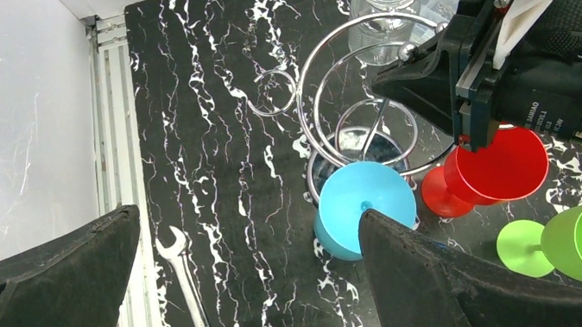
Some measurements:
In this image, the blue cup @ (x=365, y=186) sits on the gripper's right.
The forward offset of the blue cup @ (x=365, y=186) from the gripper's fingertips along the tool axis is 0.102 metres.
